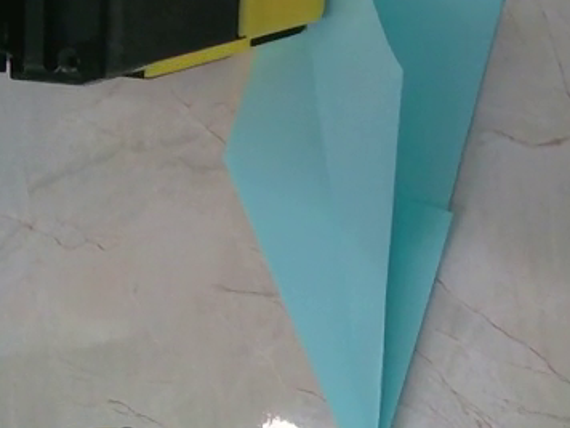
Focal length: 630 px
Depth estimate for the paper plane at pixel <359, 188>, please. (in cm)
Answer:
20.8
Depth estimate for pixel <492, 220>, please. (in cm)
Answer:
19.4
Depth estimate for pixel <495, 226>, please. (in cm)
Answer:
19.4
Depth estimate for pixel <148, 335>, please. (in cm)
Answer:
27.1
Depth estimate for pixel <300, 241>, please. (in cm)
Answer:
23.4
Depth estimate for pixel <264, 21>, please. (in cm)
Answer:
17.9
